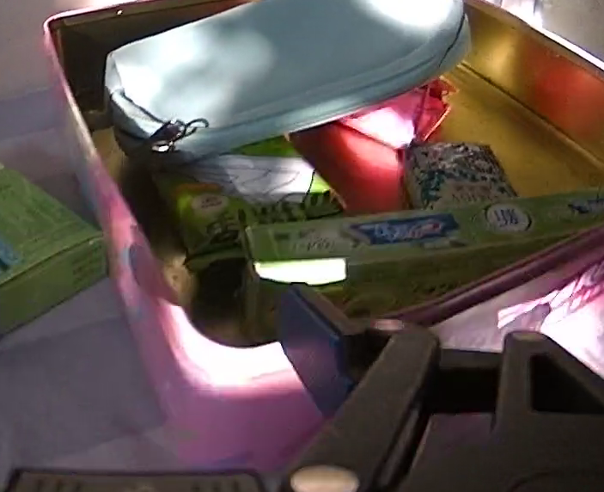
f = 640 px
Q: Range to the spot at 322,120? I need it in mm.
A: 335 mm.
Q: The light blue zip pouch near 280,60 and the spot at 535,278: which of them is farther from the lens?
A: The light blue zip pouch near 280,60.
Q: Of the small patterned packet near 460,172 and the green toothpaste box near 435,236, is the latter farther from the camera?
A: No.
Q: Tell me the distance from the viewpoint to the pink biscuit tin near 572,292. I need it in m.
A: 0.260 m.
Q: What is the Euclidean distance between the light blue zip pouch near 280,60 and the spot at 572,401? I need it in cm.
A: 30.7 cm.
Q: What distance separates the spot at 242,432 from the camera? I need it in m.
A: 0.204 m.
